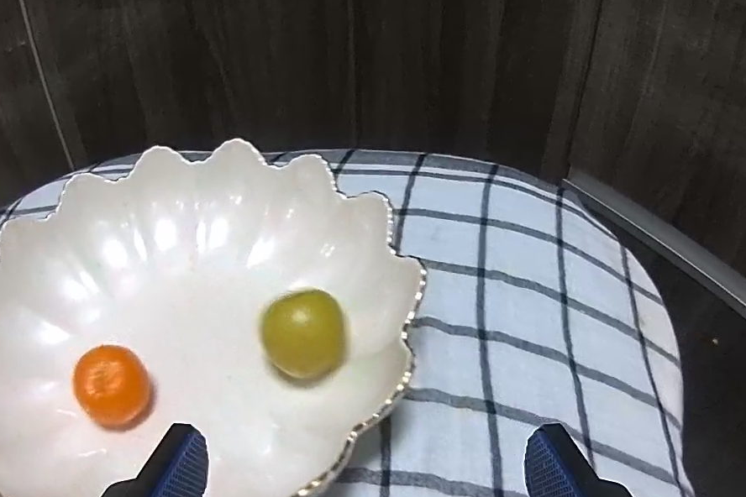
**Question:** Width across the green fruit, please.
**Answer:** Somewhere near 44 mm.

**Question:** How far from the green fruit at (305, 324) is the cloth at (543, 320)?
**Answer:** Roughly 154 mm in a straight line.

